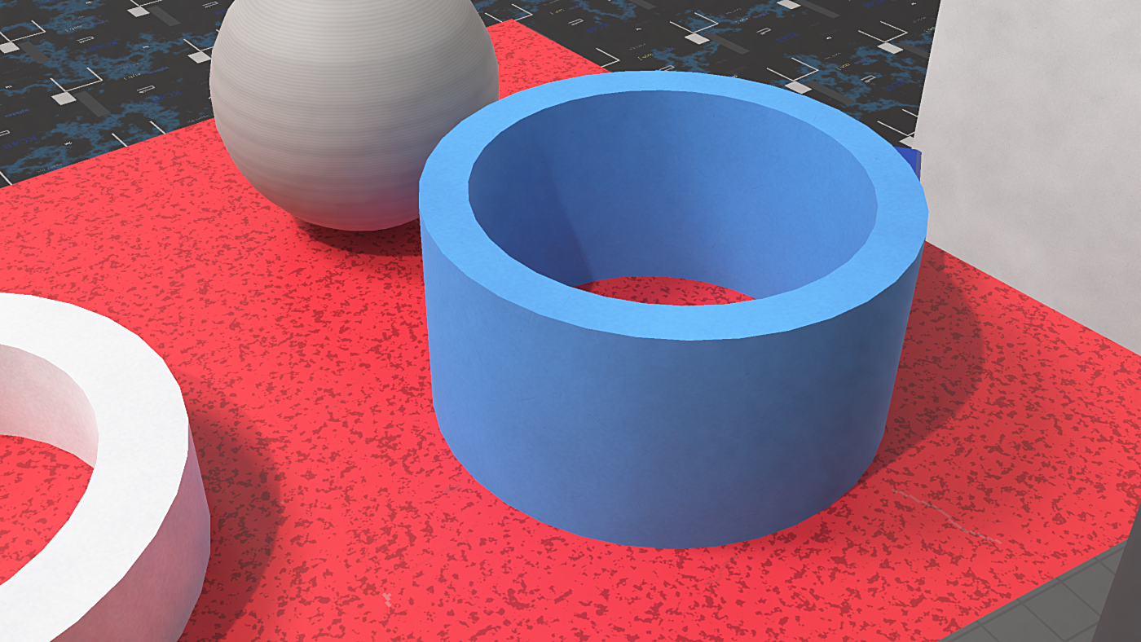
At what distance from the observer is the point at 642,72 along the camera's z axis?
0.28 m

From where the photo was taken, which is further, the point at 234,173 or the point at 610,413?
the point at 234,173

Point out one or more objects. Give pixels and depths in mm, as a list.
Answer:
- ball (346,100): 268 mm

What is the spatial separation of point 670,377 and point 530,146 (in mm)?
77

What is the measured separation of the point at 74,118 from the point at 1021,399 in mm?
1955

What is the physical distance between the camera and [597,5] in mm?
2350

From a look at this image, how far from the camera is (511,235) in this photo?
272 mm

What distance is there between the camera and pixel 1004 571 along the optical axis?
0.23 meters

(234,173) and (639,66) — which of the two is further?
(639,66)

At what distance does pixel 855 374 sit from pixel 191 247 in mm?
166

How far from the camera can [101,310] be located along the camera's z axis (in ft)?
0.94

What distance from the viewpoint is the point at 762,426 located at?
0.22 meters

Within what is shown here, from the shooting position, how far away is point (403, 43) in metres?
0.27

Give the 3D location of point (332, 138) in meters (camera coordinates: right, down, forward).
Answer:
(-0.050, -0.038, 0.271)

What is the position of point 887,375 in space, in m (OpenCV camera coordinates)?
(0.058, 0.010, 0.235)

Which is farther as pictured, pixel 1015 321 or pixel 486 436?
pixel 1015 321

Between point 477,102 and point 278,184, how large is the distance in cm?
4.8

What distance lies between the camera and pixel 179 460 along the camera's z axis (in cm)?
21.4
